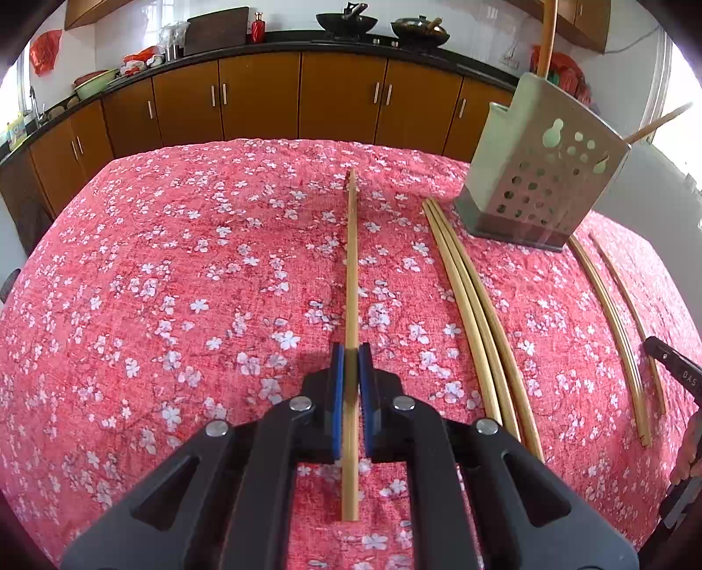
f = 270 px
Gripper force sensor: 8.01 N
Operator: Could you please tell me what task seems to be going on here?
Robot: Picking up wooden sticks
Operator: depth of the spot at (369, 255)
Tell me briefly.
Robot: It's 17.7 centimetres away.
Operator: The perforated holder at (539, 184) vs the spot at (195, 366): how much deeper into the scene is the first? Tell me briefly.
Robot: I'd say 4.9 centimetres.
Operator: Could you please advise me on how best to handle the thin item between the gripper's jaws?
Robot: Grip it gently but firmly
Operator: Report the depth value at the lone chopstick at (351, 262). Tell me briefly.
Robot: Around 16.3 centimetres.
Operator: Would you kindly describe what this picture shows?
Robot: A dark gripper is positioned around a wooden stick on a table with a floral cloth, with more sticks and a perforated holder nearby and kitchen cabinets in the background.
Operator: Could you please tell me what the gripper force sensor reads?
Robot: The gripper force sensor reads 8.01 N.
Operator: How much is the distance from the spot at (195, 315) to the perforated holder at (539, 184)? Tell me briefly.
Robot: 25.8 centimetres or so.
